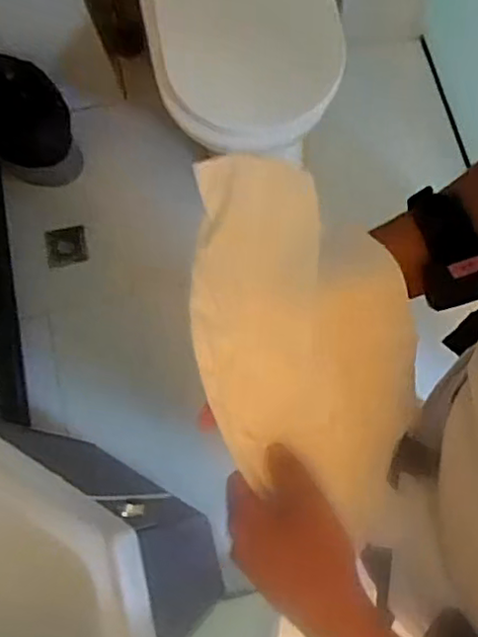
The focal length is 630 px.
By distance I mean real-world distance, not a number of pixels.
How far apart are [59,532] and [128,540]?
0.243 feet

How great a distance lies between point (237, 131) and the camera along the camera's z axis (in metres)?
1.22

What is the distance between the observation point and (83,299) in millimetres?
1680

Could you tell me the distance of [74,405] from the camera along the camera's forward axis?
1.61 m

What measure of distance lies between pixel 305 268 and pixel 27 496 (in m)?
0.42

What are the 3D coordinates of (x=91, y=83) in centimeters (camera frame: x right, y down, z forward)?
(-35.9, -58.3, 167.0)

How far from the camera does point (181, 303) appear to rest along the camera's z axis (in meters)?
1.80

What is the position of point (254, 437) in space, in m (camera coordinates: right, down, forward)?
(0.013, 0.086, 0.446)

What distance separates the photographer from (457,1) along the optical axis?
1.35 m

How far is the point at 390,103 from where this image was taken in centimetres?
169.5

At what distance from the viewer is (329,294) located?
40.9cm

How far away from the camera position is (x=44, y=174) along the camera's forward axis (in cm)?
162.0

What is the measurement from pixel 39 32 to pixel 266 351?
1.38 metres

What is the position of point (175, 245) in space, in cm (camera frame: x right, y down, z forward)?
(-16.6, -19.6, 180.1)

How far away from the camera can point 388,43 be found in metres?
1.63
